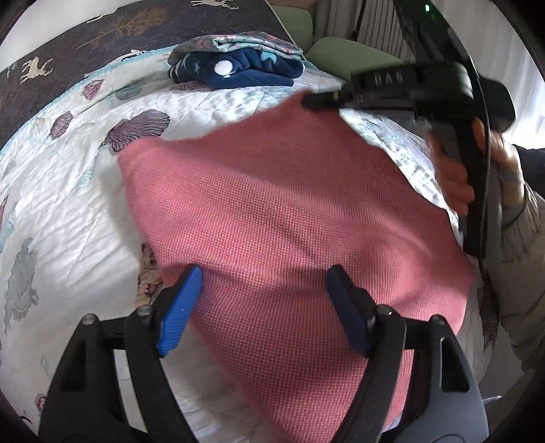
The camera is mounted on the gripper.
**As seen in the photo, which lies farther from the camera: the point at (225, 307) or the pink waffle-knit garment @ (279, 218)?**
pink waffle-knit garment @ (279, 218)

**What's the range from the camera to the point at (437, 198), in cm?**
19.1

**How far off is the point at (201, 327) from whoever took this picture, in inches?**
3.9

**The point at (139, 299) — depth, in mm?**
116

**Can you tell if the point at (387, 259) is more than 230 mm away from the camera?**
nope

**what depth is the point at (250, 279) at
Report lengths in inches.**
4.5

